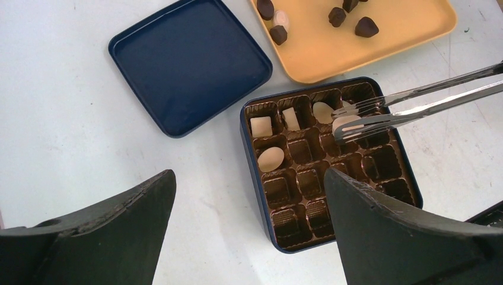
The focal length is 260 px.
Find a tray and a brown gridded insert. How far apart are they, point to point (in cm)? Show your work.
Tray: pixel (193, 62), depth ≈ 38.0 cm
Brown gridded insert: pixel (369, 158), depth ≈ 35.5 cm
Offset across the image ≈ 29.0 cm
Depth offset = 38.0 − 35.5 = 2.5 cm
Straight-line distance = √(offset across the image² + depth offset²) = √(29.0² + 2.5²) = 29.1 cm
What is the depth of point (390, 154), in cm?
32.2
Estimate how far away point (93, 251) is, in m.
0.071
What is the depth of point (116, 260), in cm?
8.4
